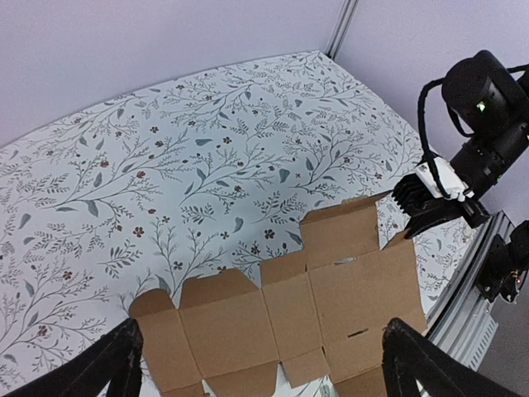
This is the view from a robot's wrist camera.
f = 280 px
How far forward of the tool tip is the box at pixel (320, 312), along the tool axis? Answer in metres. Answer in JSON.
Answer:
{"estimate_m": 0.165}
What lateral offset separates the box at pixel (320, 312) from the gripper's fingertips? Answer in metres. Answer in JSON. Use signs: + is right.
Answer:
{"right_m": 0.069}
